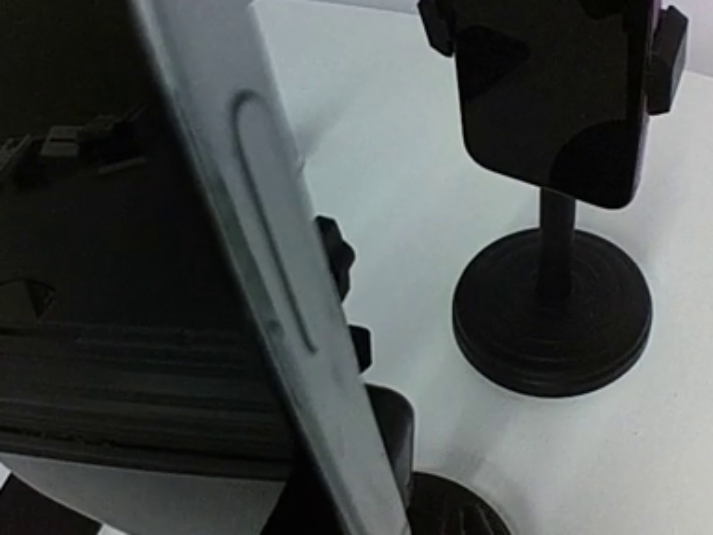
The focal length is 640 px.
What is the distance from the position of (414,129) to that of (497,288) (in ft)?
0.639

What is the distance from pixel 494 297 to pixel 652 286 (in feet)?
0.318

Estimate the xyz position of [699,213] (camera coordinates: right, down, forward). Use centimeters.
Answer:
(22.4, -3.2, 37.6)

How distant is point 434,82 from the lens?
54.7 cm

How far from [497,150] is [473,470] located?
15.3 cm

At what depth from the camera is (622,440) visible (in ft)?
0.939

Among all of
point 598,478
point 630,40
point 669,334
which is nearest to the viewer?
point 630,40

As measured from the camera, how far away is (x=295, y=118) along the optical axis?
546 mm

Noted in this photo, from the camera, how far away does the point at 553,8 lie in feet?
0.579

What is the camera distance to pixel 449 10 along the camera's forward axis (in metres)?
0.200

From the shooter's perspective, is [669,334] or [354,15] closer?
[669,334]

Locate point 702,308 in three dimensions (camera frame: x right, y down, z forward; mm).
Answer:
(196, 26, 328)

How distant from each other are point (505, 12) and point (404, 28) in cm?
47.8

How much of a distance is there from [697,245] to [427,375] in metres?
0.189

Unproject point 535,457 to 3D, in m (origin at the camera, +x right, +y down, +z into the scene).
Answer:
(0.085, 0.092, 0.291)

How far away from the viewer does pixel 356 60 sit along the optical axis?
1.978 ft

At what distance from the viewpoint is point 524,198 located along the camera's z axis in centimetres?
42.1

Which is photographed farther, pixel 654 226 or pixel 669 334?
pixel 654 226

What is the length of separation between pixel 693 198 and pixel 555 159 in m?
0.226

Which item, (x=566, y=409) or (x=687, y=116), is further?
(x=687, y=116)

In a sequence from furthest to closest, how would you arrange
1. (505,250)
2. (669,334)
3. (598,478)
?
1. (505,250)
2. (669,334)
3. (598,478)

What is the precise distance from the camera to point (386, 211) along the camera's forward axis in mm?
438

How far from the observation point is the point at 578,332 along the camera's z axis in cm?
31.9
